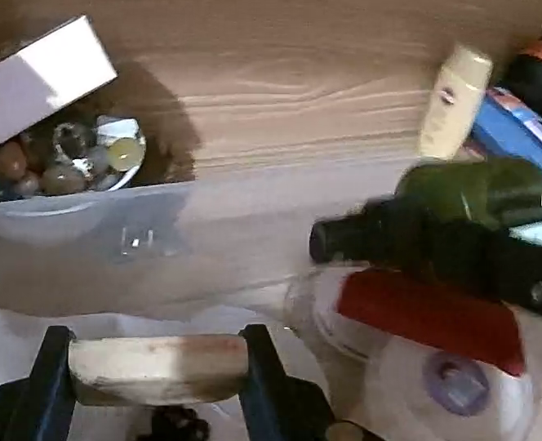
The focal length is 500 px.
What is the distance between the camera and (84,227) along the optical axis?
0.627ft

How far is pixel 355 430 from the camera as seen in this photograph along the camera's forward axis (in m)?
0.082

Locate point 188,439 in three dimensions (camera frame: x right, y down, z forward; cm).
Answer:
(-2.5, 7.3, 15.3)

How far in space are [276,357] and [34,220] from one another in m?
0.119

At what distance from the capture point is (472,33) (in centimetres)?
40.3

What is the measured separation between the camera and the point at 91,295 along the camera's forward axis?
0.733ft

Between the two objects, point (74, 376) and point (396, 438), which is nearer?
point (74, 376)

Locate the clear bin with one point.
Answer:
[61,207]

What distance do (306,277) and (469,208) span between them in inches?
5.58

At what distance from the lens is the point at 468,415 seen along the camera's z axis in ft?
0.525

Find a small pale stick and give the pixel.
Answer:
(157,380)

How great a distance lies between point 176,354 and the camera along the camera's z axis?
0.105 m

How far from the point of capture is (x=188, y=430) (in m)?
0.154

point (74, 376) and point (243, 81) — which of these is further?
point (243, 81)

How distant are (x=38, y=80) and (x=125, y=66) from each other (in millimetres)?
96

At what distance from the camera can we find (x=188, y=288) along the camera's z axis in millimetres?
253

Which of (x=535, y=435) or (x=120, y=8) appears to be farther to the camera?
(x=120, y=8)

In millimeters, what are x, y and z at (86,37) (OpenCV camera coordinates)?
(-80, -83, 203)

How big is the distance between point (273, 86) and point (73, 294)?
0.210 meters
